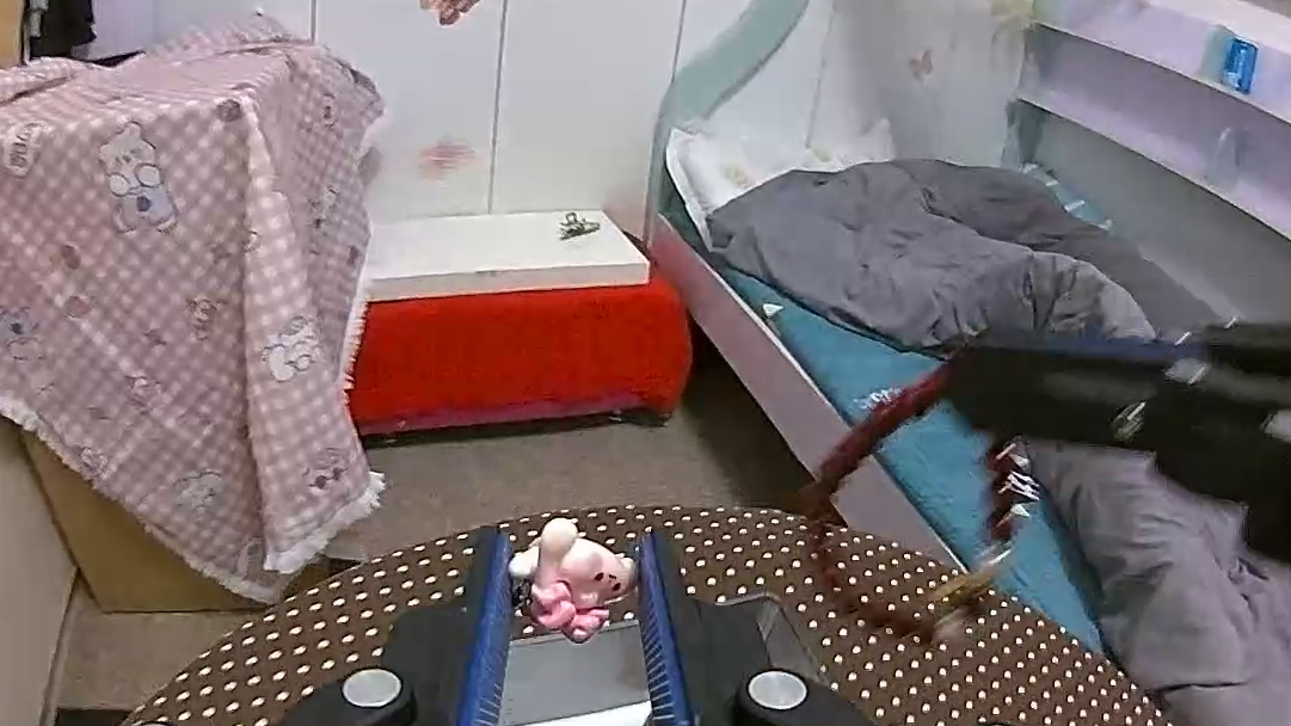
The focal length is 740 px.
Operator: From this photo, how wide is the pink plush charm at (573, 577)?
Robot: Just about 1.7 cm.
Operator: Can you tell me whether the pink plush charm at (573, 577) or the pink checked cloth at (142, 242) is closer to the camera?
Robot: The nearer one is the pink plush charm.
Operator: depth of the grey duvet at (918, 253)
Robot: It's about 124.1 cm away.
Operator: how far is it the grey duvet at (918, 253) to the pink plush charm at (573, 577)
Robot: I get 131.5 cm.
